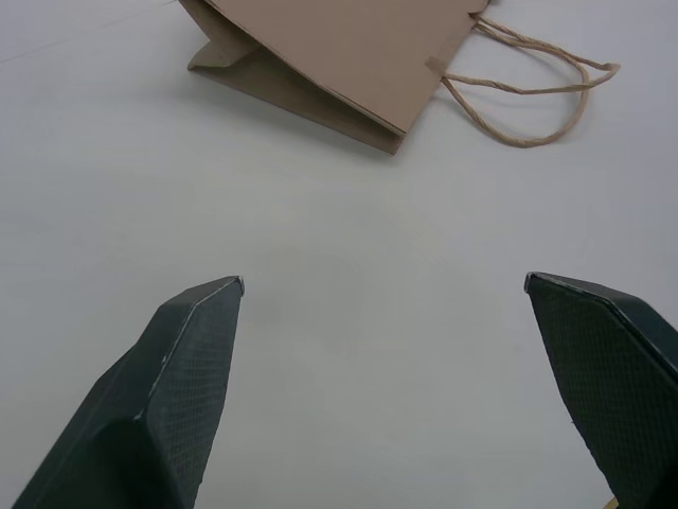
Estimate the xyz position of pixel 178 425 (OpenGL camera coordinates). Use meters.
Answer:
(-0.024, -0.025, -0.062)

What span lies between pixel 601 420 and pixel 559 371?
0.052 ft

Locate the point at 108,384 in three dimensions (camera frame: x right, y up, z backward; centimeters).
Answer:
(-3.3, -1.8, -5.9)

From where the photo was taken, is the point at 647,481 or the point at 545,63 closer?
the point at 647,481

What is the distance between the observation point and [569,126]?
0.791ft

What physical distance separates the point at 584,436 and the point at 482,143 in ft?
0.616

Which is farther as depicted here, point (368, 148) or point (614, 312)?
point (368, 148)

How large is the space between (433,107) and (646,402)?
219 mm

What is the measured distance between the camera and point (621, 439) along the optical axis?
2.66 inches

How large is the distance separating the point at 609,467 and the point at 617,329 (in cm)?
2.4

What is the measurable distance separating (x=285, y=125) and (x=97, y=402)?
0.660 ft

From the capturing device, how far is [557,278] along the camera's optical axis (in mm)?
90

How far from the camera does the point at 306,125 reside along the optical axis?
235 millimetres

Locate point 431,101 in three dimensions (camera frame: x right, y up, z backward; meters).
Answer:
(0.057, 0.093, -0.248)

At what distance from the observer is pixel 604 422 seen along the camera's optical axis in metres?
0.072

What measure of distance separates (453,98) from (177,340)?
0.779 ft

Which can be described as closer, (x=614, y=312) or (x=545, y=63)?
(x=614, y=312)

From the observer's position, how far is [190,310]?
71mm

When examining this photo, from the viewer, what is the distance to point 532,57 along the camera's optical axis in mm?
274

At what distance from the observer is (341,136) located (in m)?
0.231

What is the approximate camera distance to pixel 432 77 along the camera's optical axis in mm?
239
